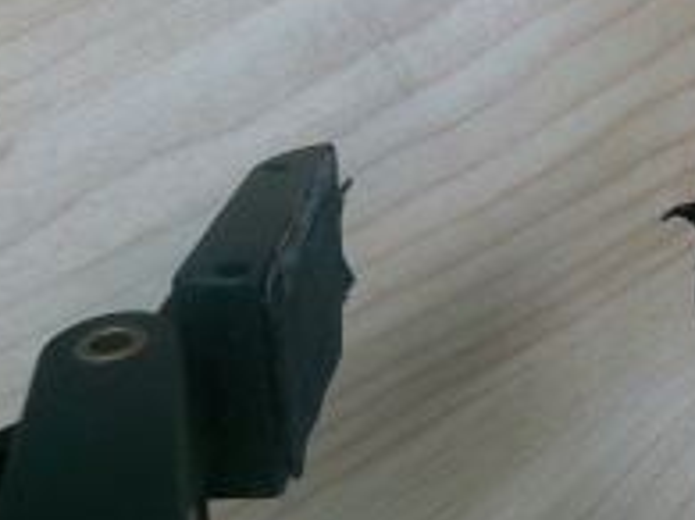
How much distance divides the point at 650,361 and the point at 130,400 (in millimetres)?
98

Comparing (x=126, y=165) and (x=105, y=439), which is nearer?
(x=105, y=439)

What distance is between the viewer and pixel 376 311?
141 mm

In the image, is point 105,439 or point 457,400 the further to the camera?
point 457,400

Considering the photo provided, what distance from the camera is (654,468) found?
0.132 m

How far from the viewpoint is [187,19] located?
0.153 metres

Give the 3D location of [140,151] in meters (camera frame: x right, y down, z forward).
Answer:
(-0.038, -0.020, 0.149)

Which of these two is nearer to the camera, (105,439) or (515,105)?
(105,439)

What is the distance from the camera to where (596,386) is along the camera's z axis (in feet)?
0.443

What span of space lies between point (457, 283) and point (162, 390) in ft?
0.258

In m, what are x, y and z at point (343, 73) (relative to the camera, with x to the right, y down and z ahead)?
(0.000, -0.036, 0.149)

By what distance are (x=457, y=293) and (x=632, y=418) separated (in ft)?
0.126

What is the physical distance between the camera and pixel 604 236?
0.139m

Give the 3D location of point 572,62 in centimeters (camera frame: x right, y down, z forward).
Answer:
(4.4, -3.9, 14.5)

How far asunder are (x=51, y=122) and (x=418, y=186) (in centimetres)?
6.9

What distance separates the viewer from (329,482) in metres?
0.137

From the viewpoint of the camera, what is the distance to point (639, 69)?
14.4cm

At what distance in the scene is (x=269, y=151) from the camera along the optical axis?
5.80 inches

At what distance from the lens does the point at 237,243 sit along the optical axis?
0.086m

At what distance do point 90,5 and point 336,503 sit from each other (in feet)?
0.343
